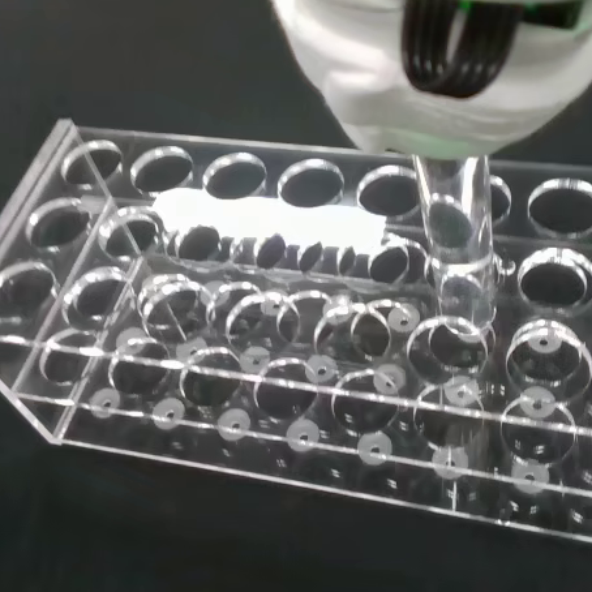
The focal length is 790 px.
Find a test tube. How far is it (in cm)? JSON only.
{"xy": [454, 188], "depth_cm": 17.3}
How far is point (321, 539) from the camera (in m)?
0.239
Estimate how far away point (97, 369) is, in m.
0.264
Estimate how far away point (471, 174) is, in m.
0.170
